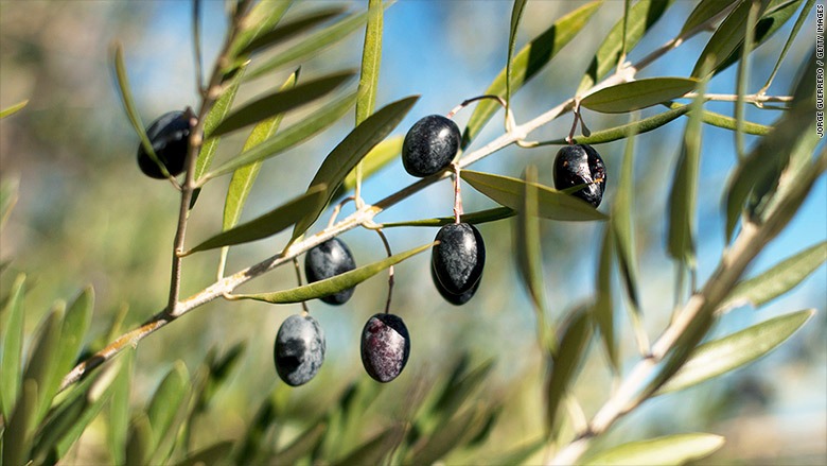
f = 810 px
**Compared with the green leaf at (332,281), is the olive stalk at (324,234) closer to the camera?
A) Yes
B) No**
B)

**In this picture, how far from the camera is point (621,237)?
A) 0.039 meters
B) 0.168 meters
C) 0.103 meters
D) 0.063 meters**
B)

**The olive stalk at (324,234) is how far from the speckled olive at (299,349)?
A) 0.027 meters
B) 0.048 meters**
B)

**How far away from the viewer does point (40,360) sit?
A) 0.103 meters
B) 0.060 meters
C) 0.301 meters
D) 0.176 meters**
D)

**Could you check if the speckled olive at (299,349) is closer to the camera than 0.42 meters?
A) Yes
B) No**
A)

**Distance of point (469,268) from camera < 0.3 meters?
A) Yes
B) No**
A)

